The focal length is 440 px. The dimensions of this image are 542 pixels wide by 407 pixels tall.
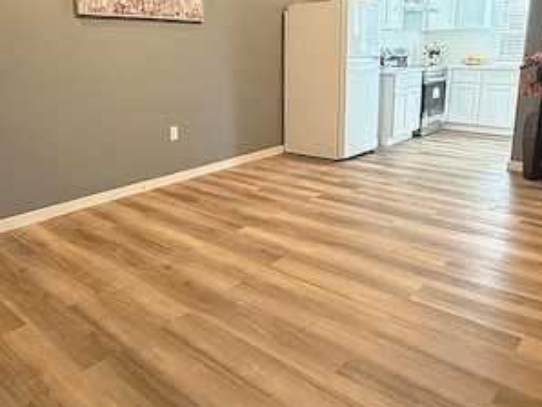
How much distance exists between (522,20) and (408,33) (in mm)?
1431

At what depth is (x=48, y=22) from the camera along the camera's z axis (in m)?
2.71

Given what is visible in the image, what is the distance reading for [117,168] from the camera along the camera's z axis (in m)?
3.43

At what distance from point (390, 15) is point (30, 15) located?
4.79 meters

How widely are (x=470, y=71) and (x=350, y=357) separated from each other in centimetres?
545

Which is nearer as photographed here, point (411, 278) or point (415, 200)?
point (411, 278)

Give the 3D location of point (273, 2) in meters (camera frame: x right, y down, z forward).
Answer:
(0.01, -2.16, 4.43)

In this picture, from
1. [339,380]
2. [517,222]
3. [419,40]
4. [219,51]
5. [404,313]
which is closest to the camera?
[339,380]

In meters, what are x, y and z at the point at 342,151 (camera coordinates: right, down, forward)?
(0.72, -0.59, 4.66)

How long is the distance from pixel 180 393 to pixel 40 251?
1483mm

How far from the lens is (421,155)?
16.3 feet

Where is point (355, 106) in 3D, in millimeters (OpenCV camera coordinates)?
(858, -1065, 4604)

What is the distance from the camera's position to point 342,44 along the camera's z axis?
4.29 metres

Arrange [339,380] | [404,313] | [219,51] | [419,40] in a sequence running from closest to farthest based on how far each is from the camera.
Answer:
[339,380], [404,313], [219,51], [419,40]

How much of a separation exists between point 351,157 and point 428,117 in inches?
73.4

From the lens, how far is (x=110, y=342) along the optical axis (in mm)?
1858

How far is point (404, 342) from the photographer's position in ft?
6.28

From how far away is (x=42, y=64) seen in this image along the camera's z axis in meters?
2.76

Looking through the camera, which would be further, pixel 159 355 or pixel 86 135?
pixel 86 135

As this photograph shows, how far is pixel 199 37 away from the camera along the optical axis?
3737mm

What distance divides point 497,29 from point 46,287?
6.28 m

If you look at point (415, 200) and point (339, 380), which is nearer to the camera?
point (339, 380)

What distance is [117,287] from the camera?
2.24 m
